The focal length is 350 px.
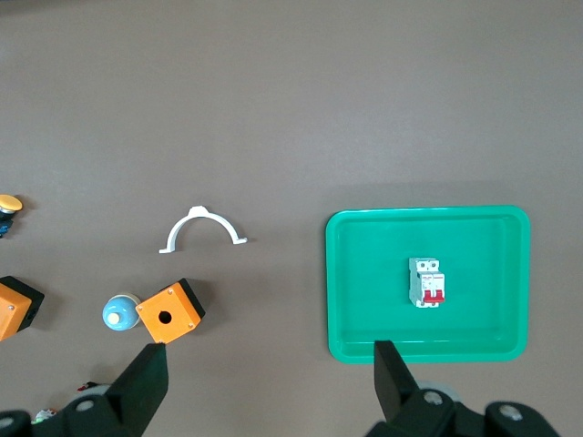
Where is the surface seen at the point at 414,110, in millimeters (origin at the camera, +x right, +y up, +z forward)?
(202, 182, 584)

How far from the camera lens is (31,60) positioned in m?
0.599

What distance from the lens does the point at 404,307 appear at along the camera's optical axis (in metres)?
0.615

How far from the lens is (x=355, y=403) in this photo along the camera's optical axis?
0.635 m

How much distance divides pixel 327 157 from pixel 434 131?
0.599 ft

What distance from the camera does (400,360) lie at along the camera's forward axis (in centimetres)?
13.0

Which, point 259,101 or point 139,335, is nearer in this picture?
point 259,101

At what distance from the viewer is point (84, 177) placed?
614 mm

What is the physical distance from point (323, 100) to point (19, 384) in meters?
0.760

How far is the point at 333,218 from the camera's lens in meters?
0.584

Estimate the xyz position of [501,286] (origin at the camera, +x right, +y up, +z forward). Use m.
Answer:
(0.359, -0.115, 0.605)

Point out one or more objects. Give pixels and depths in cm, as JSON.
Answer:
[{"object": "green tray", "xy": [364, 300], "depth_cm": 61.7}]

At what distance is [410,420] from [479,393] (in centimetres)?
66.2

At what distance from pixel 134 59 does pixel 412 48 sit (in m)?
0.465

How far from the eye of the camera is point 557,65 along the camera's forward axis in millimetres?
569

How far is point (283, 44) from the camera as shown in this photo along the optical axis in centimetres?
58.2
